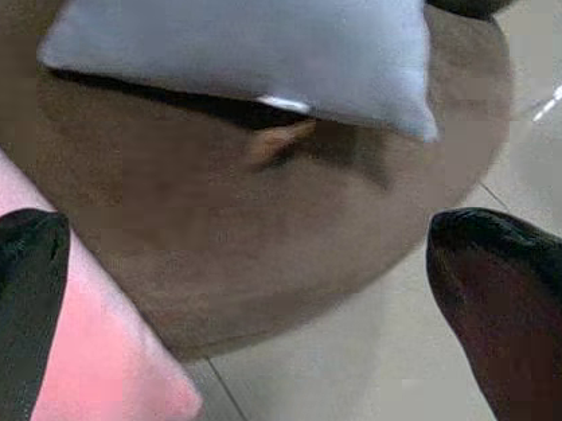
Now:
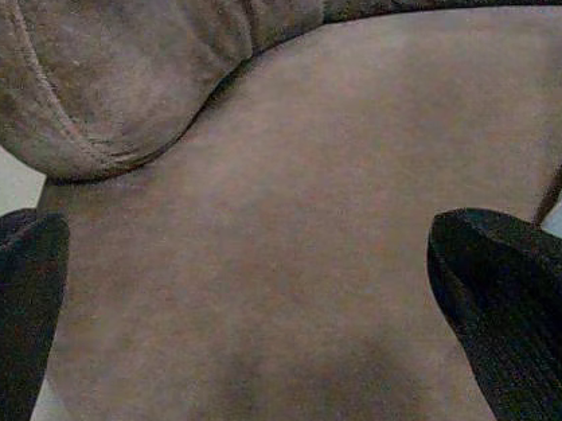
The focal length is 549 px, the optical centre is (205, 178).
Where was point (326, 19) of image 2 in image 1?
out of view
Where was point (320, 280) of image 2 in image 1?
out of view
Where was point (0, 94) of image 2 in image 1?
out of view
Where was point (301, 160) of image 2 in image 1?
out of view
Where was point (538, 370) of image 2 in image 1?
on the gripper
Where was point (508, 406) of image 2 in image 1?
on the gripper
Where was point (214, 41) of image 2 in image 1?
out of view
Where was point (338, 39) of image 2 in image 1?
out of view
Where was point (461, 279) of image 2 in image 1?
on the gripper
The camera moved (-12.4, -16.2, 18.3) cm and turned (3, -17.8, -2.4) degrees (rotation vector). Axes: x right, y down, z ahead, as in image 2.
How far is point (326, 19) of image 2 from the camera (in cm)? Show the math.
In image 1: out of view, so can't triangulate
Estimated depth: about 52.5 cm
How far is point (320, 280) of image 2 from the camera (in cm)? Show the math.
In image 1: out of view, so can't triangulate
Estimated depth: about 34.6 cm
